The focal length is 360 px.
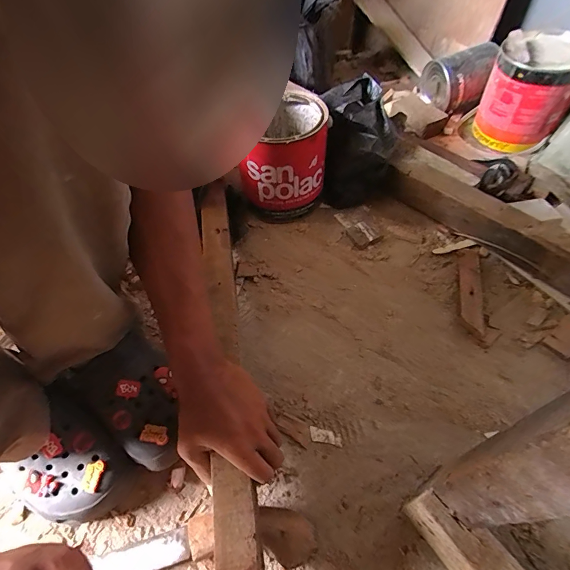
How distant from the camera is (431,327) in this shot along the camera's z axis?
20.76 inches

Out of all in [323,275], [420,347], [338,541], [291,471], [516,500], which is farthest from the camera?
[323,275]

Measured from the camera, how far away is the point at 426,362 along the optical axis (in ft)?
1.616

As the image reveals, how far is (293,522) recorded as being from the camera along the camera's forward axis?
1.191 feet

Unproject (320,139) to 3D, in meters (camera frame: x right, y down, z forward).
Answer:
(0.054, -0.221, 0.568)

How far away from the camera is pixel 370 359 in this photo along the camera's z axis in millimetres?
499

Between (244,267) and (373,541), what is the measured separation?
411 millimetres

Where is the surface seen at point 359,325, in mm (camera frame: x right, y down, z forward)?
(110, 61, 531)

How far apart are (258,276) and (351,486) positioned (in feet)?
1.080

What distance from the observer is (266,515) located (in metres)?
0.367

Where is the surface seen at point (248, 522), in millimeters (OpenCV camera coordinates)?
(-33, 216, 313)

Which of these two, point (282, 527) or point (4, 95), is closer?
point (4, 95)

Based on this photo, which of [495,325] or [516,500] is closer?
[516,500]

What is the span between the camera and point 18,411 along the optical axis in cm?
33.9

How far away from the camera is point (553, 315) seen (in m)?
0.521

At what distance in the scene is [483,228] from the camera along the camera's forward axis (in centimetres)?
57.5

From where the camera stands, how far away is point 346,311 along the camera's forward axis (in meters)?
0.546

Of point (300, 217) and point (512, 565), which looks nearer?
point (512, 565)

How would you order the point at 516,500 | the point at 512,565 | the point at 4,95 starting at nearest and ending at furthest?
the point at 4,95
the point at 516,500
the point at 512,565

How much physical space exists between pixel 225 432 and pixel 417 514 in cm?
21.5

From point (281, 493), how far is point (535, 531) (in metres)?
0.274

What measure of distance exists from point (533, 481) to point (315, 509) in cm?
24.8

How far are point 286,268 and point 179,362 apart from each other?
0.285 m
